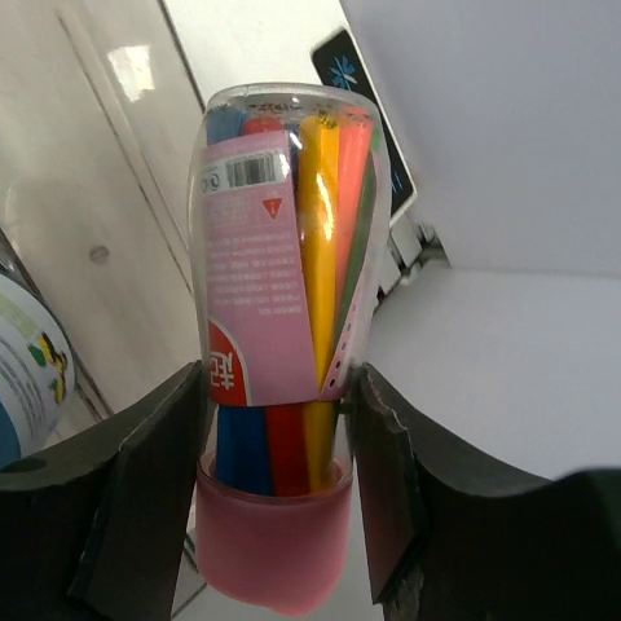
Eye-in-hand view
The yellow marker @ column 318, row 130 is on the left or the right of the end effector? My answer: right.
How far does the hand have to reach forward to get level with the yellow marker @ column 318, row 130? Still 24 millimetres.
